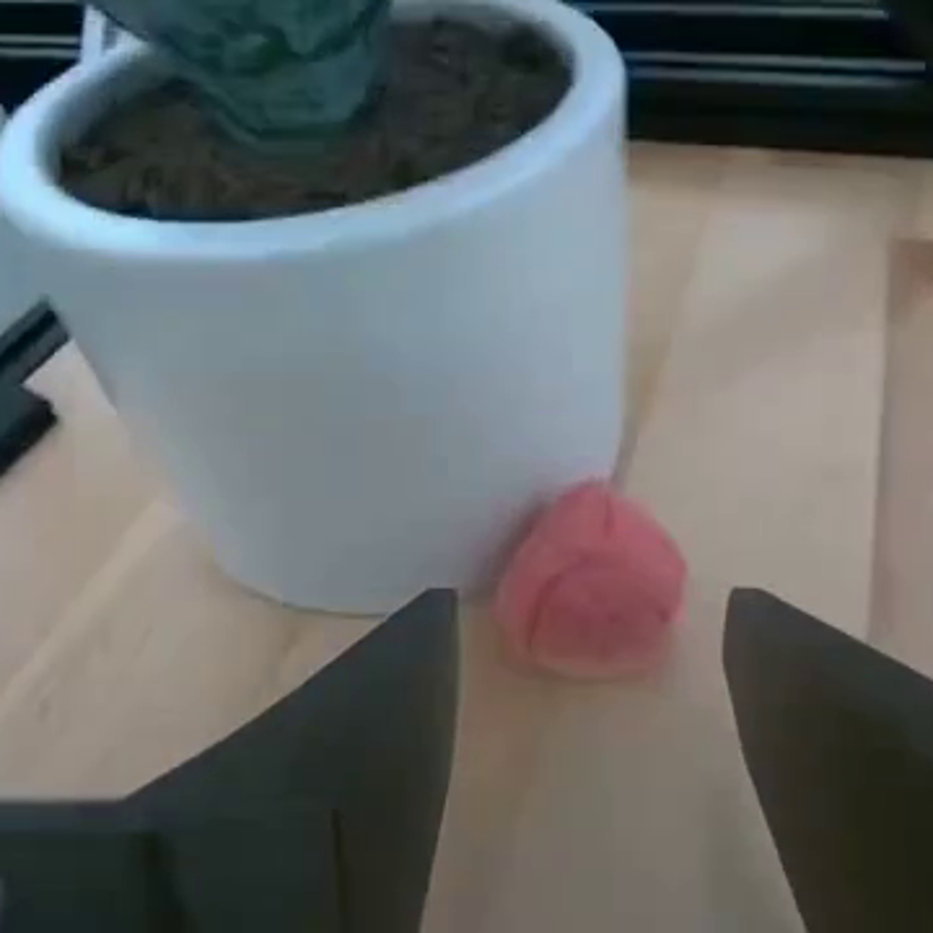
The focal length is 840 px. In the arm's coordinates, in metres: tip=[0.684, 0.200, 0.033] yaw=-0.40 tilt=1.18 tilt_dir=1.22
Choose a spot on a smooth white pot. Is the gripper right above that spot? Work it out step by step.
Smooth white pot: pixel (353, 312)
Spot straight below the gripper: (613, 712)
Gap right in the image ≈ -0.027 m
Gap up in the image ≈ 0.020 m
Image right, in the arm's axes = (cos(yaw), sin(yaw)) = (cos(-0.40), sin(-0.40)) = (0.921, -0.389)
Image up, in the arm's axes = (-sin(yaw), cos(yaw)) = (0.389, 0.921)
Move = gap right × image right + gap up × image up = -0.027 × (0.921, -0.389) + 0.020 × (0.389, 0.921) = (-0.017, 0.029) m
Target = tip + move = (0.684, 0.200) + (-0.017, 0.029) = (0.667, 0.229) m
Distance to move = √((-0.017)² + 0.029²) = 0.034 m
Lined up (within 0.02 m)? 0.034 ≥ 0.02, so no
